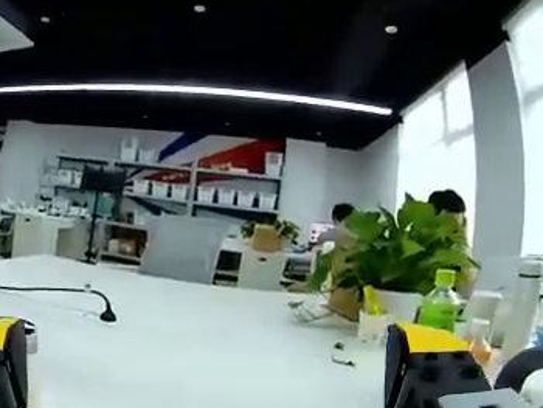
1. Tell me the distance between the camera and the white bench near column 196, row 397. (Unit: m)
The white bench near column 196, row 397 sits about 0.4 m away.
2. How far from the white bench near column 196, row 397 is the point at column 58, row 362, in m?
Roughly 0.2 m in a straight line.
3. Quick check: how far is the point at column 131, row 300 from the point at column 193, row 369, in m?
About 0.4 m.
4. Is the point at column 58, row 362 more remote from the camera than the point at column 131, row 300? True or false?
false
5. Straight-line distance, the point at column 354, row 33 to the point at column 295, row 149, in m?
Straight line: 2.9 m.
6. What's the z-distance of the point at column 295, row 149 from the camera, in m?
Roughly 5.5 m from the viewpoint.
